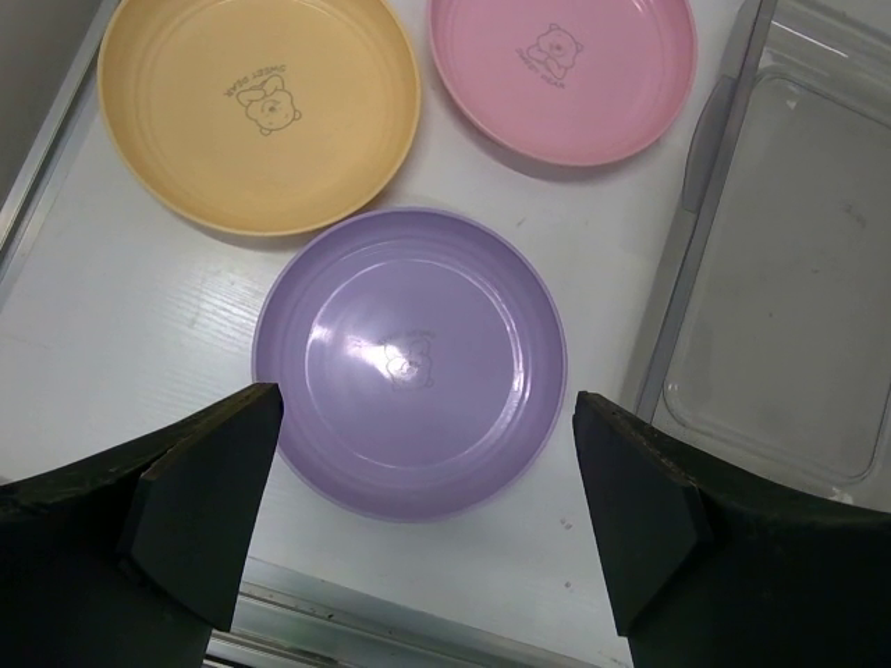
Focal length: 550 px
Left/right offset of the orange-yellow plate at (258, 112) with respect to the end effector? 12.2 centimeters to the left.
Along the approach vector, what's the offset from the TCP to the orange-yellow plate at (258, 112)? 26.7 centimeters.
